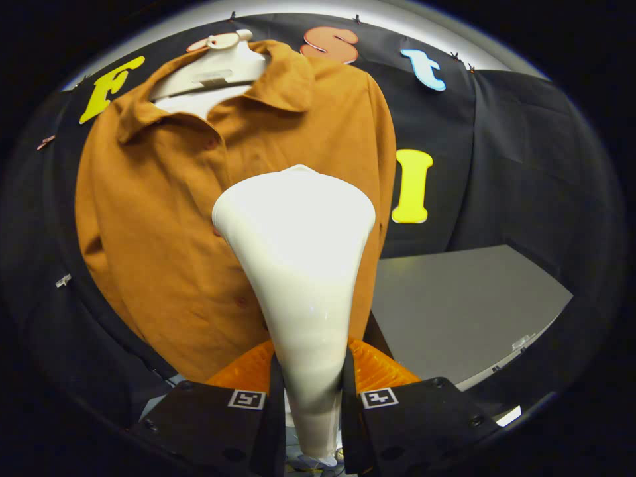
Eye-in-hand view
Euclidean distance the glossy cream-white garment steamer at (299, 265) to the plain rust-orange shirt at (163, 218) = 17.1 centimeters.
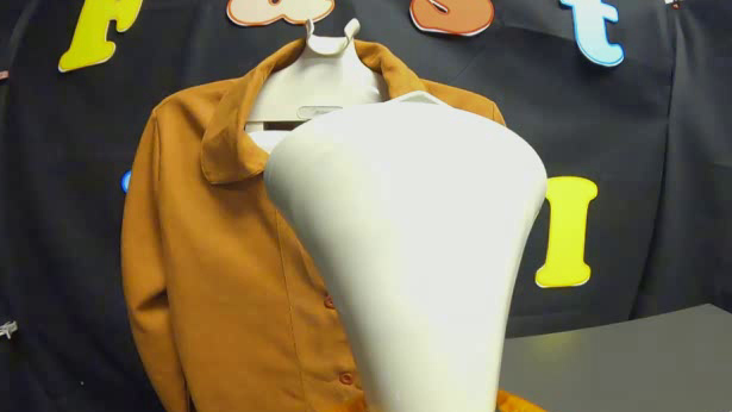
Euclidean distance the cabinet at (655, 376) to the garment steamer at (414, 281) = 47.7 centimeters.
